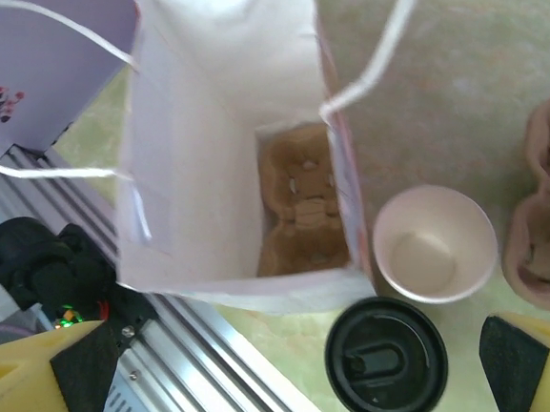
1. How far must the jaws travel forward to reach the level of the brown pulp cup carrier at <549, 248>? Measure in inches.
9.1
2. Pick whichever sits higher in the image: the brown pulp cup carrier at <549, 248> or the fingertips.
the brown pulp cup carrier at <549, 248>
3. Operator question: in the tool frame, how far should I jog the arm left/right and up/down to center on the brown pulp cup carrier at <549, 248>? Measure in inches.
9.8 to the right / 5.1 down
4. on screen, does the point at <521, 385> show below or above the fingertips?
below
